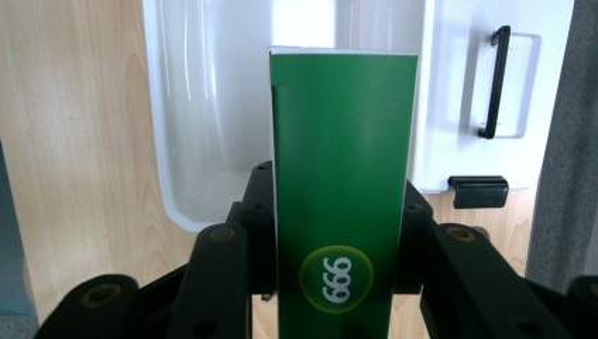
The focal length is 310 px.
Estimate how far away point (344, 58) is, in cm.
6.0
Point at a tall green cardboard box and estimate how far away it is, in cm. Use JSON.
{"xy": [342, 92], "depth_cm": 6.2}
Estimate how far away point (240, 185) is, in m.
0.32
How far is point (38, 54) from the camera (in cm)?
27.7
